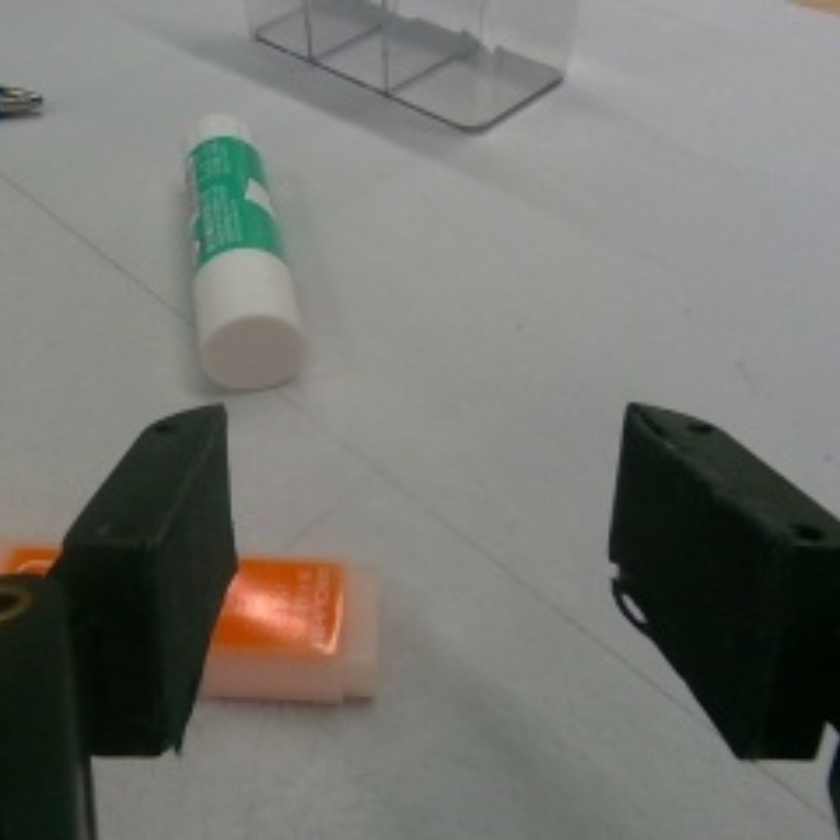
Grasp planning: width of the glue stick at pixel (250, 337) (centimeters)?
about 2.3 centimeters
